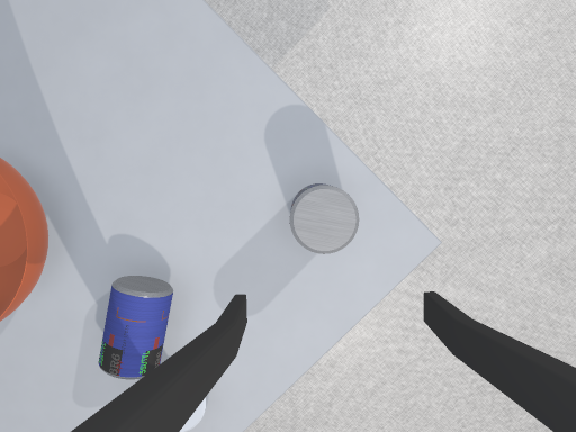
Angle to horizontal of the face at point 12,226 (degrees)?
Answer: 0 degrees.
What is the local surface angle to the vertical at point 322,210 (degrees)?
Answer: 90 degrees.
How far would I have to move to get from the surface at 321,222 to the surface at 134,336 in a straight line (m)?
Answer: 0.262 m.
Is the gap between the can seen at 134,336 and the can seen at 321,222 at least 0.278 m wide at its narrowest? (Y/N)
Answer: N.
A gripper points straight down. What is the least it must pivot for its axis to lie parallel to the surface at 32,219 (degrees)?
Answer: 3 degrees.
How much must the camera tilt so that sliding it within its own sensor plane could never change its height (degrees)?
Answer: 5 degrees.
